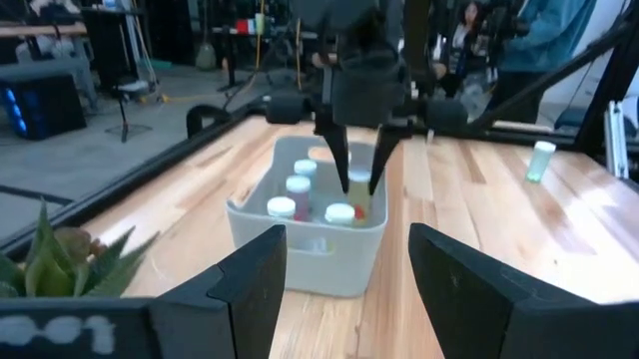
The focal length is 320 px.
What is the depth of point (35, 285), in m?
0.160
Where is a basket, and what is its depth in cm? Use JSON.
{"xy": [331, 272], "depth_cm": 28.6}
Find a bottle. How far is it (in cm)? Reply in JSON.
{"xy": [298, 182], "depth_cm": 38.0}
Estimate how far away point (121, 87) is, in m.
3.664
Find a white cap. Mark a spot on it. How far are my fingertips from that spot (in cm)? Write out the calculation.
Where the fingertips would meet: at (352, 239), depth ≈ 11.0 cm
White cap: at (281, 205), depth ≈ 33.3 cm
Forward = object depth - fingertip depth = 33.3 - 11.0 = 22.3 cm
Right of the fingertips ≈ -5.2 cm
Down from the fingertips ≈ 0.4 cm
Total distance = √(forward² + right² + down²) = √(22.3² + (-5.2)² + 0.4²) = 22.9 cm
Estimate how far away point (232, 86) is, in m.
4.906
